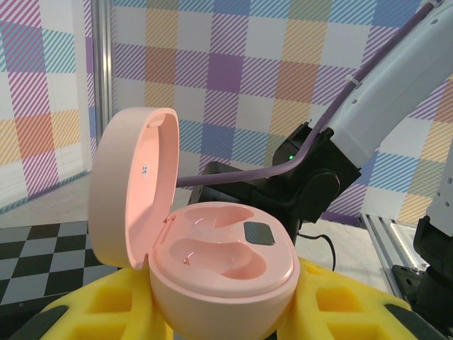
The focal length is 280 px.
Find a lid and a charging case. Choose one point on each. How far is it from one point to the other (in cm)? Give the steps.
Lid: at (126, 242), depth: about 6.2 cm
Charging case: at (222, 260), depth: about 7.4 cm
Difference across the image: about 2.3 cm
Depth difference = 7.4 - 6.2 = 1.2 cm
Distance = sqrt(difference across the image^2 + depth difference^2) = sqrt(2.3^2 + 1.2^2) = 2.6 cm
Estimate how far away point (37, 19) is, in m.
0.564
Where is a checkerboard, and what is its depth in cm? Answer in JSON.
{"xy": [47, 260], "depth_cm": 36.7}
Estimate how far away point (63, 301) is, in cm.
6.2
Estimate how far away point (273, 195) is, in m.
0.282
